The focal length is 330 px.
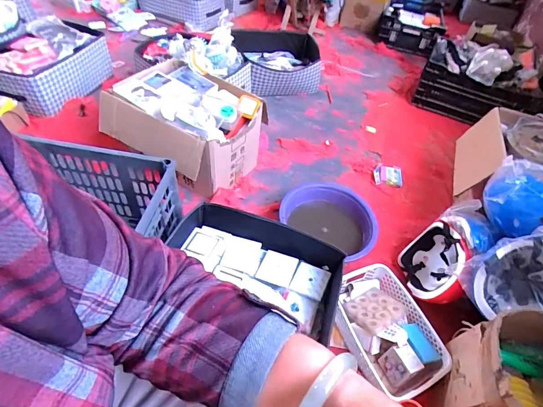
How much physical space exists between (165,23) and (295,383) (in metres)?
2.463

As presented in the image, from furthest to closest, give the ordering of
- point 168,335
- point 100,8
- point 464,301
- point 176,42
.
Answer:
point 100,8 > point 176,42 > point 464,301 > point 168,335

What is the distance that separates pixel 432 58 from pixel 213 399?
1779 millimetres

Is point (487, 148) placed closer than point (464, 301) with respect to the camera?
No

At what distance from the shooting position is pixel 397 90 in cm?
177.5

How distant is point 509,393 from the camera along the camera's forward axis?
1.733 ft

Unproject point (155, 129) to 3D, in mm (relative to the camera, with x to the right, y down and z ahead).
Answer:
(-335, -216, 978)

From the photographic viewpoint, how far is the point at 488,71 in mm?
1387

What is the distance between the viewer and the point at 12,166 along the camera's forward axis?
18.6cm

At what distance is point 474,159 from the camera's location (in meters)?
1.058

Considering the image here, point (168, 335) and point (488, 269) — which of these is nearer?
point (168, 335)

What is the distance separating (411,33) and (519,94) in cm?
82.4

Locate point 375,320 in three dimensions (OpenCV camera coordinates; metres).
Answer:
(0.255, 0.285, 0.784)

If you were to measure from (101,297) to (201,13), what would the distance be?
2.354 meters

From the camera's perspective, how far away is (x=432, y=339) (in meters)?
0.780

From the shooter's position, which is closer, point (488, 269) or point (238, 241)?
point (488, 269)

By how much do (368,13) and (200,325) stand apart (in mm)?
2405

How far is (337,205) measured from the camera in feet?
3.514

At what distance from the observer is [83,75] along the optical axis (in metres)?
1.486

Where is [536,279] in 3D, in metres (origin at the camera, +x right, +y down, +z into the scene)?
(0.643, 0.185, 0.759)

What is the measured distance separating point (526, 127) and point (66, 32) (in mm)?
1895

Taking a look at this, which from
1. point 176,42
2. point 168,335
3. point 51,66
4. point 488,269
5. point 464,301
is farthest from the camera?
point 176,42

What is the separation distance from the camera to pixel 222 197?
1.089 m
